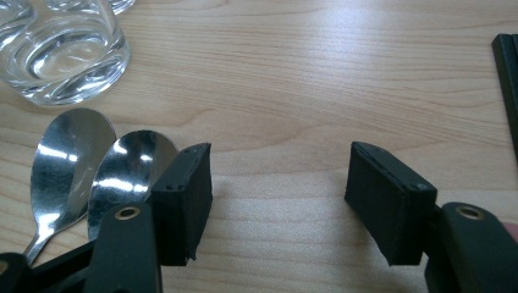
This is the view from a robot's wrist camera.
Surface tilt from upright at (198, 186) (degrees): 0
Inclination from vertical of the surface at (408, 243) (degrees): 42
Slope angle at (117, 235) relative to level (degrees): 34
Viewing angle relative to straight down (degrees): 31
